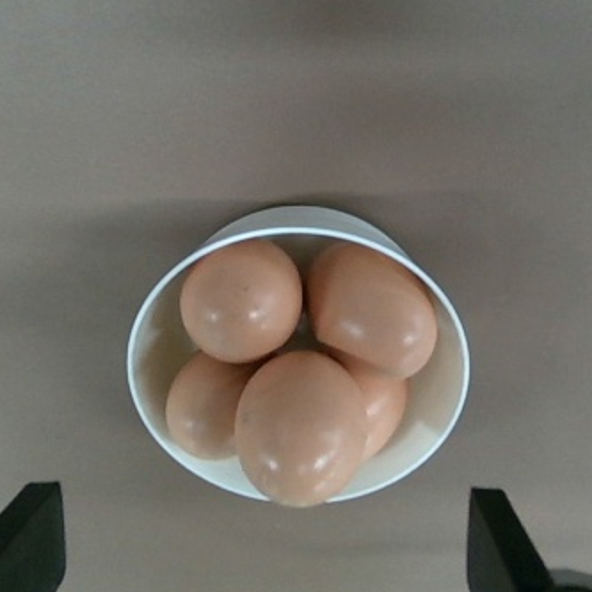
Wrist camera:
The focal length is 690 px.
Q: Between saying the white bowl at (160, 347) is on the photo's right and saying it is on the photo's left, which is the mistake, the second or the first?
a. the first b. the second
A: a. the first
Q: Is a small rightward camera yaw a good way to centre the white bowl at (160, 347)?
a. yes b. no
A: b. no
